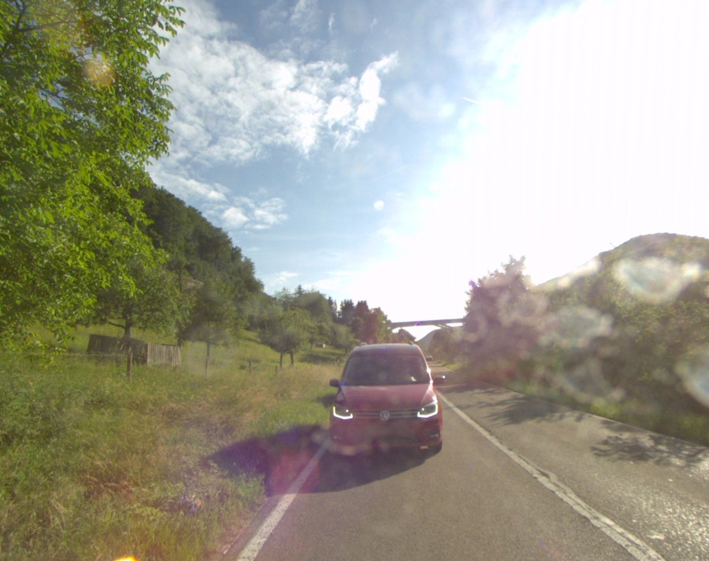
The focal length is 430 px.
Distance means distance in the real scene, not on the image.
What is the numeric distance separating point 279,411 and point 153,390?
301 centimetres

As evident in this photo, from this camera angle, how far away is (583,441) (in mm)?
7185

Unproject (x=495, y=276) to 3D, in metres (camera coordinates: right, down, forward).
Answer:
(10.65, -0.15, 32.17)

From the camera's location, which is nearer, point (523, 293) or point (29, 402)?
point (29, 402)

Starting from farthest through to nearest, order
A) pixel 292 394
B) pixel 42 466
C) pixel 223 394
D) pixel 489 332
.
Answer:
pixel 489 332 → pixel 292 394 → pixel 223 394 → pixel 42 466

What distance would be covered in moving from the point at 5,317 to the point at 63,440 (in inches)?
98.0

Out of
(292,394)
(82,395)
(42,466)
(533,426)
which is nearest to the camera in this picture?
(42,466)

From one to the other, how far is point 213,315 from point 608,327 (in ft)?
63.5

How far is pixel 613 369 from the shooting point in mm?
13878

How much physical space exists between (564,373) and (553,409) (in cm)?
455

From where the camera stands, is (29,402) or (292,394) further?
(292,394)

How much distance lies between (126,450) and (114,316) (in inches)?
468

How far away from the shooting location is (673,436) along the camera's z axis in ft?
23.3

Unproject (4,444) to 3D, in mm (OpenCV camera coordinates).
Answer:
(-4399, 2076, 5290)

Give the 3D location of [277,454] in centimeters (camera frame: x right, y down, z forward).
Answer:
(-124, 280, 658)

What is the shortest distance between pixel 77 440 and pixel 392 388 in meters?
5.17

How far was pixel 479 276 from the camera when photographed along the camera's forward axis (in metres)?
34.3

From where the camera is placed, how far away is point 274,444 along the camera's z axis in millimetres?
7595

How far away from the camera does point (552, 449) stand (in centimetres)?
663

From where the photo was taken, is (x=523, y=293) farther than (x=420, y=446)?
Yes

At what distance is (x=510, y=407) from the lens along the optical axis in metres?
12.0

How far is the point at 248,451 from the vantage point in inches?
266

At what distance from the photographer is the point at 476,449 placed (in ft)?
22.8
